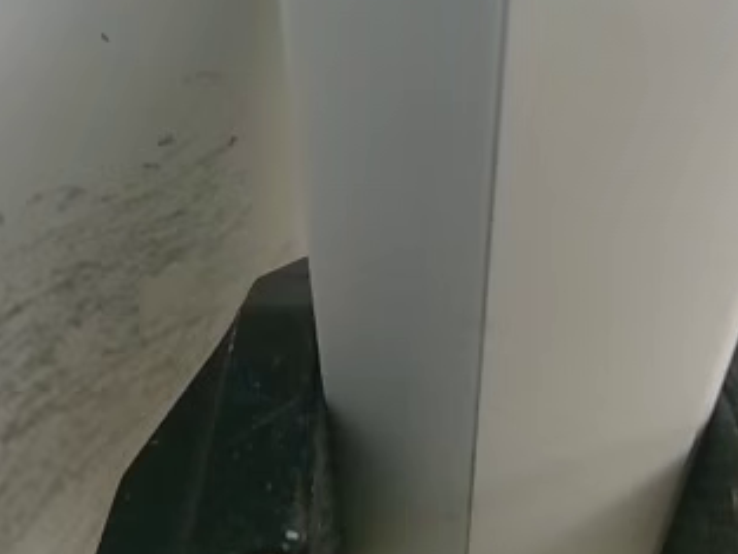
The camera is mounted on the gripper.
(1) Is the surface at (3, 350) set back farther from the camera than the surface at (373, 508)? (Y/N)
Solution: Y
(2) Range to the surface at (69, 215)? (in inches) Leave out the unit.
Solution: 3.7
(3) Next, the distance between the surface at (484, 529) and the surface at (630, 522). (in inches) Leave out the unit.
Solution: 0.5
(4) distance camera the surface at (406, 239)
(in inches) Leave out the unit.
Solution: 2.2
(5) What's the z-distance of the surface at (484, 529) from the camera? (in inches) Leave out the unit.
Solution: 2.8
(6) How much distance lies between the surface at (557, 460) and the surface at (406, 239), point to point? (in inches) Leave out the unit.
Solution: 0.8
(7) From this vantage point, how far off is the surface at (630, 522)? (in inches) Leave out the unit.
Solution: 2.8
